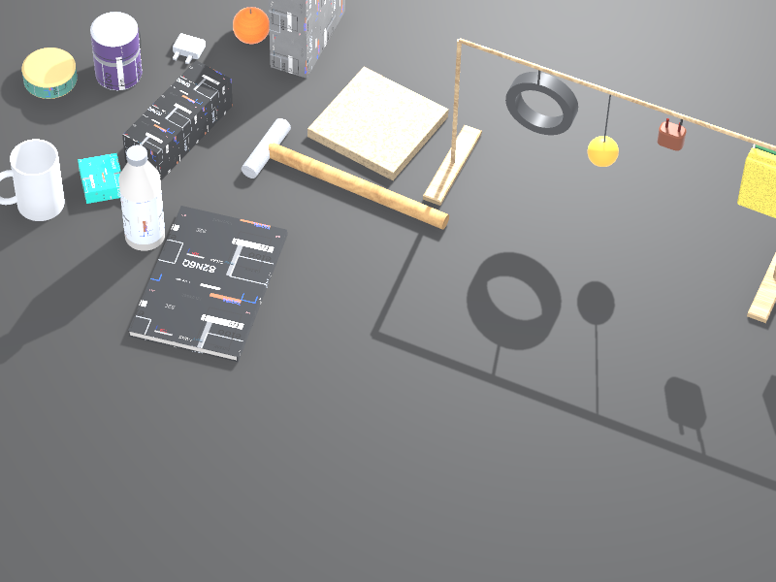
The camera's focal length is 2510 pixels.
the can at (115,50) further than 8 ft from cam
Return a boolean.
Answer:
true
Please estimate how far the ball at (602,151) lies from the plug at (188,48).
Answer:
about 2.4 ft
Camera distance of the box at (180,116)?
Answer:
about 12.7 ft
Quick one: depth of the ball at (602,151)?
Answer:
about 12.1 ft
